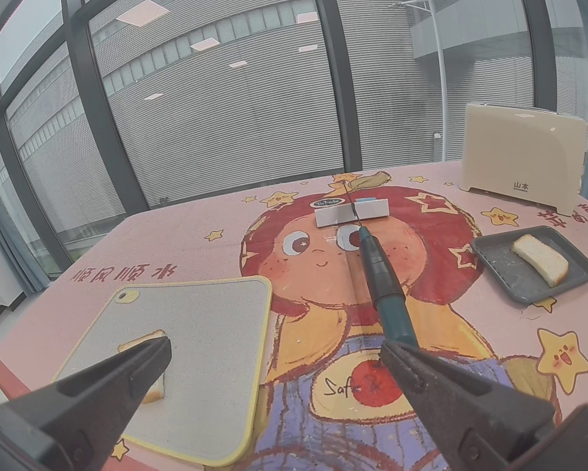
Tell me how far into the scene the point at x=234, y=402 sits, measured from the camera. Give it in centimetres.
The camera is 14.9 cm from the point at x=234, y=402.
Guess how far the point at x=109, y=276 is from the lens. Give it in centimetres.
34.3 cm.
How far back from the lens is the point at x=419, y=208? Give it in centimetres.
35.5 cm from the camera.
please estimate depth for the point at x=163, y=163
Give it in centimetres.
Approximately 125.7 cm.
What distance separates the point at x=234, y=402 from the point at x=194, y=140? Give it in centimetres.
It's about 135.9 cm.
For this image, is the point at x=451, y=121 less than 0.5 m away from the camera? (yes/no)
No.
